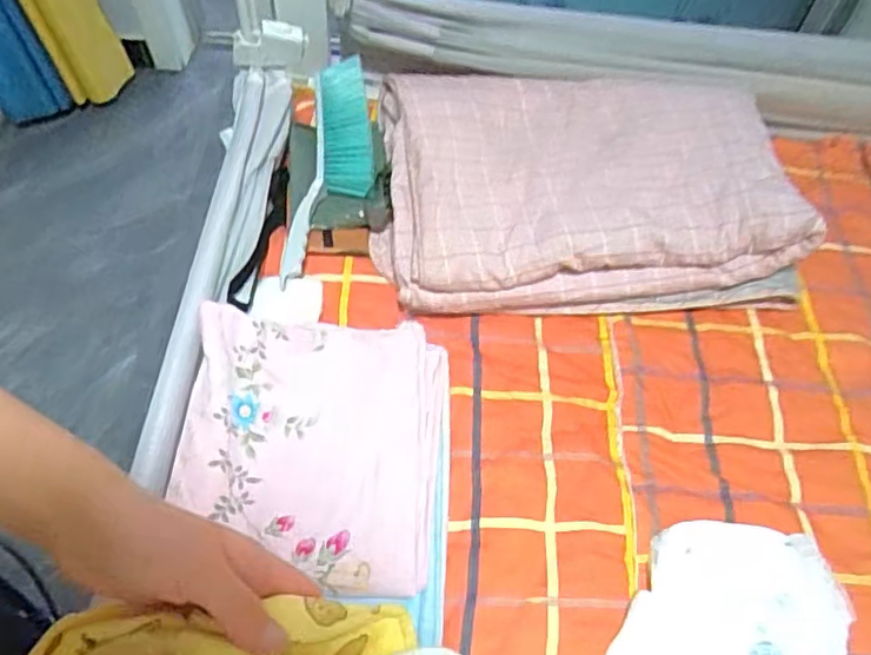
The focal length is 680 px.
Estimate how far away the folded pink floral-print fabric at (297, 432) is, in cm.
66.4
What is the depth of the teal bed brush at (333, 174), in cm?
87.5
